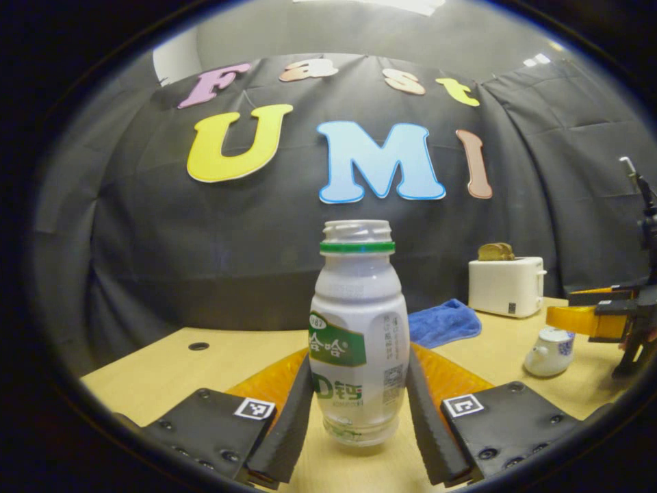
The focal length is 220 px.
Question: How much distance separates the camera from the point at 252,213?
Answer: The z-distance from the camera to the point at 252,213 is 55.8 cm.

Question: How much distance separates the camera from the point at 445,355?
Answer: The z-distance from the camera to the point at 445,355 is 31.5 cm.

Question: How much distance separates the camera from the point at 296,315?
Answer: The z-distance from the camera to the point at 296,315 is 56.1 cm.

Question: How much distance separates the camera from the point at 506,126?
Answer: The z-distance from the camera to the point at 506,126 is 66.7 cm.

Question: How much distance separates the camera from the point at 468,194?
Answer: The z-distance from the camera to the point at 468,194 is 60.9 cm.

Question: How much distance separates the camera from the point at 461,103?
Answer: The z-distance from the camera to the point at 461,103 is 65.9 cm.

